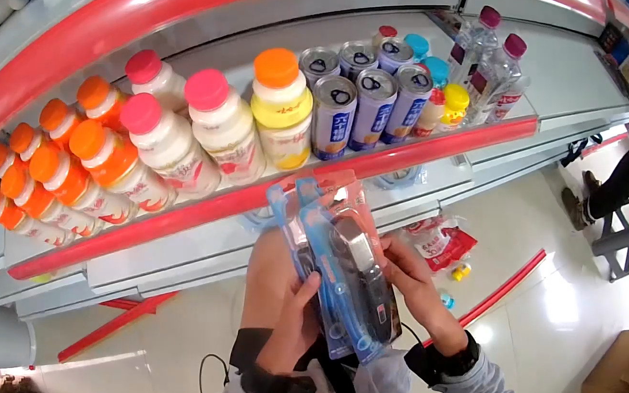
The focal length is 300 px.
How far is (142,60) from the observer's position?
0.837 ft

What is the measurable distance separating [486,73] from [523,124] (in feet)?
0.763

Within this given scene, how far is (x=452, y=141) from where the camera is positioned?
0.491 metres

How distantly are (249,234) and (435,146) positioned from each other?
49.1cm

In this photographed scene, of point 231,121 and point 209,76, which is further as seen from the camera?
point 231,121

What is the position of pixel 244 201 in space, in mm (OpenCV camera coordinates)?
(-120, 8, 503)

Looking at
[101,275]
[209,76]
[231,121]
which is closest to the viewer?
[209,76]

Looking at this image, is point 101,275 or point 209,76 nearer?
point 209,76

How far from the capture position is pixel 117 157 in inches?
10.14

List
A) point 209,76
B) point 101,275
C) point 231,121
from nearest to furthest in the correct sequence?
1. point 209,76
2. point 231,121
3. point 101,275

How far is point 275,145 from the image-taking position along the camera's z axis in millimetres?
346

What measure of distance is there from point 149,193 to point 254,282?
1.030ft

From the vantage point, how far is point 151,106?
23.5 centimetres

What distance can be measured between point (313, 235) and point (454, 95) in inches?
11.89

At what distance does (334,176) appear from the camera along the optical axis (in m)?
0.348

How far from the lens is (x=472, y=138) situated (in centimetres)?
50.1

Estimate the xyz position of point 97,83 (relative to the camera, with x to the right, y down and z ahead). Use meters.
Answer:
(-0.229, -0.130, 0.240)

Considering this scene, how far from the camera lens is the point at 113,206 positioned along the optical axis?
342mm

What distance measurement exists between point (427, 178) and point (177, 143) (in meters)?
0.677

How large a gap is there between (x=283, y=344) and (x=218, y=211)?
0.858 ft

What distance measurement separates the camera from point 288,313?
0.321 m

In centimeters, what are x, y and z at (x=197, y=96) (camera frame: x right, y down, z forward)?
(-10.1, -9.1, 23.8)
